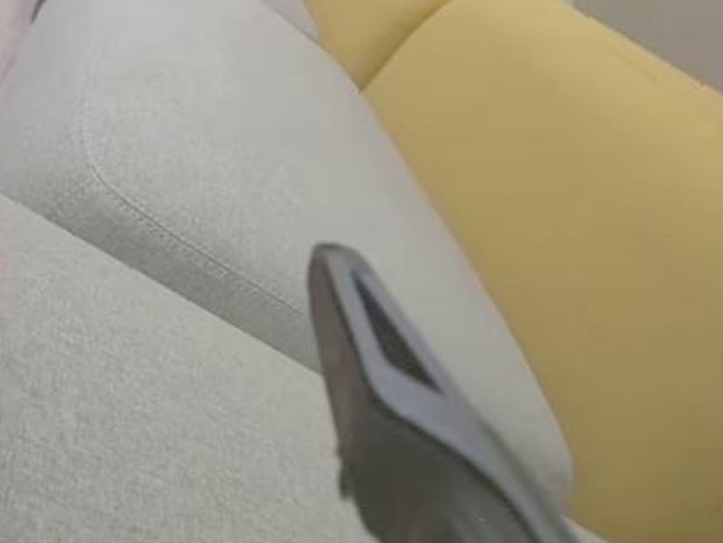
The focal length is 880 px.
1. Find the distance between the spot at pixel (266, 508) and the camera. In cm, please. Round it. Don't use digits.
Thirty-five centimetres
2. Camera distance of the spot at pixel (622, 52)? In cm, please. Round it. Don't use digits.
One hundred thirty-one centimetres
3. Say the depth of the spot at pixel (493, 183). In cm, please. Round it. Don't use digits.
One hundred twenty-seven centimetres
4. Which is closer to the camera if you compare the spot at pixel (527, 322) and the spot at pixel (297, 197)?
The spot at pixel (297, 197)
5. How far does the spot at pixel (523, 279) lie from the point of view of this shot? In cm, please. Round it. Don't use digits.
One hundred twelve centimetres
